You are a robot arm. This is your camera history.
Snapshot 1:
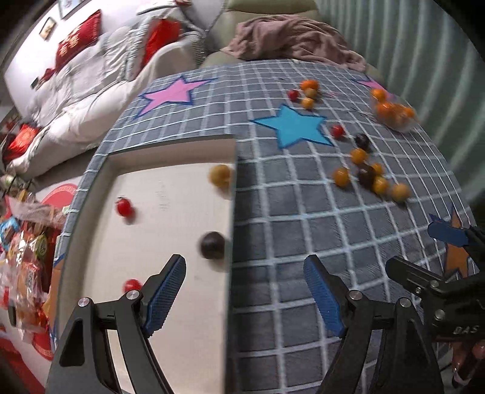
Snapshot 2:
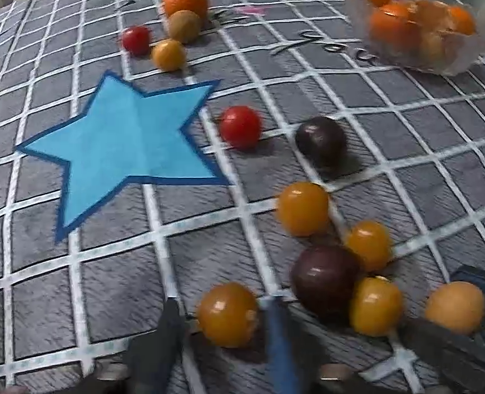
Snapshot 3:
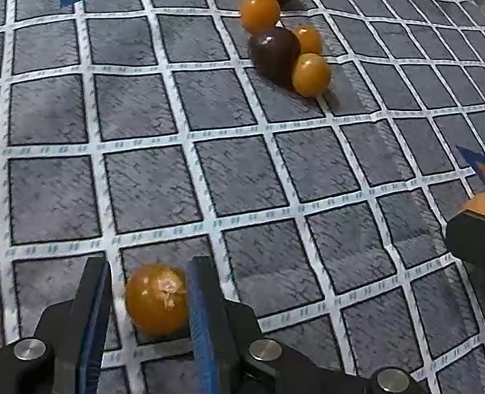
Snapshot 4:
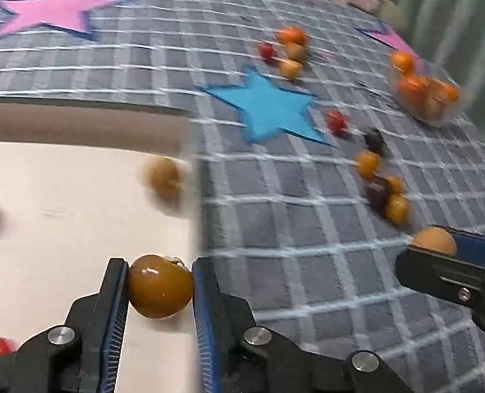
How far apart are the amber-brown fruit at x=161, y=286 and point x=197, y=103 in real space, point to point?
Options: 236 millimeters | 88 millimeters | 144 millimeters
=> 236 millimeters
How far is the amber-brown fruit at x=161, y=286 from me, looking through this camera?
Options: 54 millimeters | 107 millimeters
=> 107 millimeters
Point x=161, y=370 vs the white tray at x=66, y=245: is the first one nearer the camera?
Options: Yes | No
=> Yes
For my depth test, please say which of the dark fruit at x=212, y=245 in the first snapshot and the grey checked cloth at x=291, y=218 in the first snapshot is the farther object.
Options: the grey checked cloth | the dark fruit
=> the grey checked cloth
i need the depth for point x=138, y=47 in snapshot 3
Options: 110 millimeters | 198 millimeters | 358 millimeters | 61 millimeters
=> 198 millimeters
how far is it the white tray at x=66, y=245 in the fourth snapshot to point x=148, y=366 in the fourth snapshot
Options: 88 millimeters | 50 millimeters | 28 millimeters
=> 88 millimeters
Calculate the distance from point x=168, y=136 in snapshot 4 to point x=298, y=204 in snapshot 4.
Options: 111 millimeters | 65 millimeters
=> 111 millimeters
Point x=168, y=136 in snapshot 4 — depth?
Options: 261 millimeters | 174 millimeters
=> 261 millimeters
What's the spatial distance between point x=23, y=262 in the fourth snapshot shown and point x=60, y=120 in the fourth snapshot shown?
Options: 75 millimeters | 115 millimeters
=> 115 millimeters
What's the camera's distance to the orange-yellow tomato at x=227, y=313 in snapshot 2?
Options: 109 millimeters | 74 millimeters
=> 109 millimeters
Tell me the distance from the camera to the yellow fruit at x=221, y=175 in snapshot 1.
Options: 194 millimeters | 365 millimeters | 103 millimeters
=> 194 millimeters
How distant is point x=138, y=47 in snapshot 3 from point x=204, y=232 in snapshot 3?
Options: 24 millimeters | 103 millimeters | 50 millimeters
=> 103 millimeters
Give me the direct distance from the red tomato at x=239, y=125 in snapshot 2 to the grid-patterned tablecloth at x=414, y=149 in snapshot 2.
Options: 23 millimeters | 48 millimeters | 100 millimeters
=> 100 millimeters
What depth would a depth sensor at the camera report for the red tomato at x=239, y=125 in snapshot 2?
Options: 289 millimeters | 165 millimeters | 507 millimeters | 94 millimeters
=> 165 millimeters
